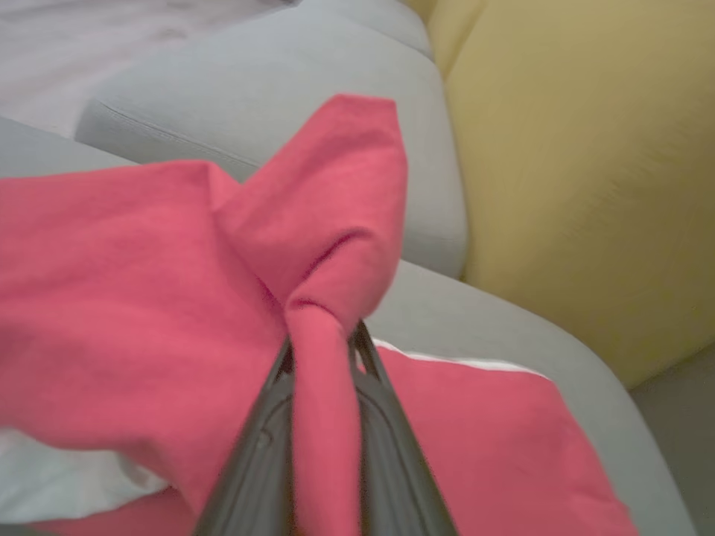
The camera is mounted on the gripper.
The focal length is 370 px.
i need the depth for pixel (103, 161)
12.1 inches
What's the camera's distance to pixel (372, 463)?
2.4 inches
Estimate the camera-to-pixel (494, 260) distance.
21.4 inches
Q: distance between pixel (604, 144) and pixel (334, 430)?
19.2 inches
